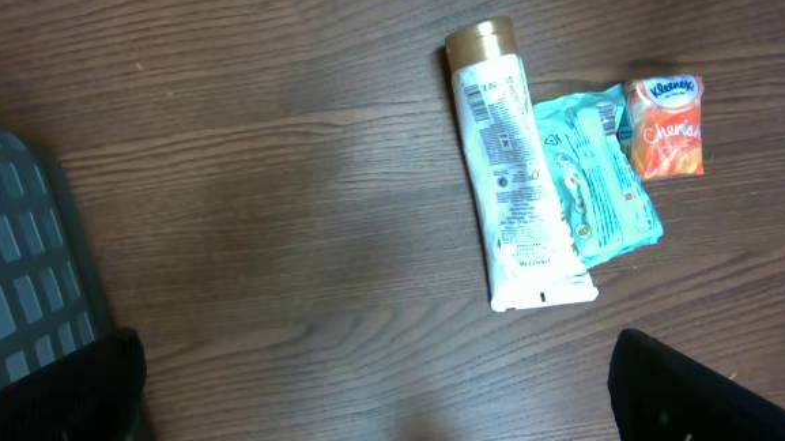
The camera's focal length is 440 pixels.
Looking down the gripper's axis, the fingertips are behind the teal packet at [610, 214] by 21 cm.
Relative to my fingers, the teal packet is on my right.
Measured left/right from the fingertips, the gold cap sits 7 cm to the right.
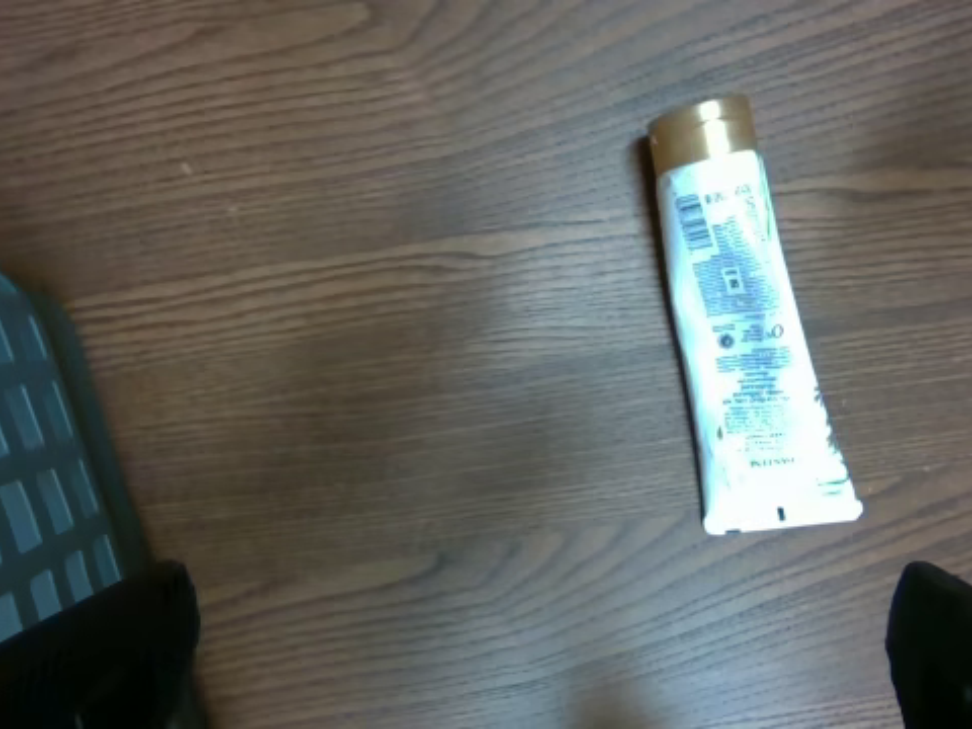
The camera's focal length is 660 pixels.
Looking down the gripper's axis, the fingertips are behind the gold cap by 24 cm.
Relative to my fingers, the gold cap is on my right.
